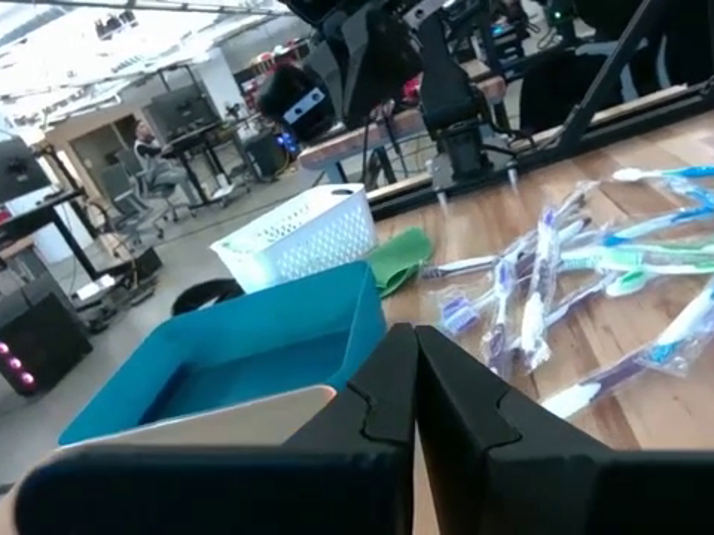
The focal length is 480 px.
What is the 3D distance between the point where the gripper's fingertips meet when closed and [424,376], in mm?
24

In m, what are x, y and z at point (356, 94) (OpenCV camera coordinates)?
(0.000, -0.112, 0.313)

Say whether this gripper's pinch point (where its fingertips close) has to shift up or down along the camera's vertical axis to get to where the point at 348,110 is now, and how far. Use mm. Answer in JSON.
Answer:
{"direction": "up", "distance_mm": 120}

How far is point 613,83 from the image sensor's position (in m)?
0.673

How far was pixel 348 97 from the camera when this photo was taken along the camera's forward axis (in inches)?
12.27

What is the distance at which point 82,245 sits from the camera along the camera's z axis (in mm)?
4904

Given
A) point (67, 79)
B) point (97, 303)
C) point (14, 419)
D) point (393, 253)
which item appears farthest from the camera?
point (67, 79)

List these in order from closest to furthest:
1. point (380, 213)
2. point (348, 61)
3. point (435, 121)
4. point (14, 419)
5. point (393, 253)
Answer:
point (348, 61), point (393, 253), point (435, 121), point (380, 213), point (14, 419)

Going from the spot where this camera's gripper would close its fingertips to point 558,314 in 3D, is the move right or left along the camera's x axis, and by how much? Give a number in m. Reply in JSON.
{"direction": "right", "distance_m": 0.149}

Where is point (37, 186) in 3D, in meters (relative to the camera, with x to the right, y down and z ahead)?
(-2.430, -0.619, 3.735)

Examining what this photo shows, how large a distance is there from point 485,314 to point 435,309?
0.057 meters

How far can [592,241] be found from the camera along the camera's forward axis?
42.6 cm

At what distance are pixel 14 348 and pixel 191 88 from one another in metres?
3.023

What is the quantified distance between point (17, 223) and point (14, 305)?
62.9 cm

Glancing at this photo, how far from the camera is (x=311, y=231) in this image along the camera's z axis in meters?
0.611

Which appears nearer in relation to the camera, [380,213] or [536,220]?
[536,220]

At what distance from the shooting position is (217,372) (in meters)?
0.536

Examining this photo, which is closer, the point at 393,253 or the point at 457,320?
the point at 457,320

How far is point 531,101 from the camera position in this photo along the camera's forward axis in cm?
215.3

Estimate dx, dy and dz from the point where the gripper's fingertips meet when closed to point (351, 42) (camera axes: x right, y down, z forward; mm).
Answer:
(-17, -173, 217)

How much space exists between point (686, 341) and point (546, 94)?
2085 mm

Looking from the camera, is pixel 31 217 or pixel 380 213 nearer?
pixel 380 213

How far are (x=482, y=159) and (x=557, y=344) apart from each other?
0.437 meters

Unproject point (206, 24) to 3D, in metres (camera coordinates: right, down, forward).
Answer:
(-1.494, -2.417, 4.831)

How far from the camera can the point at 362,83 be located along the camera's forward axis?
1.042 feet

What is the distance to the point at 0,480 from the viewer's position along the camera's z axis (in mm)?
2481
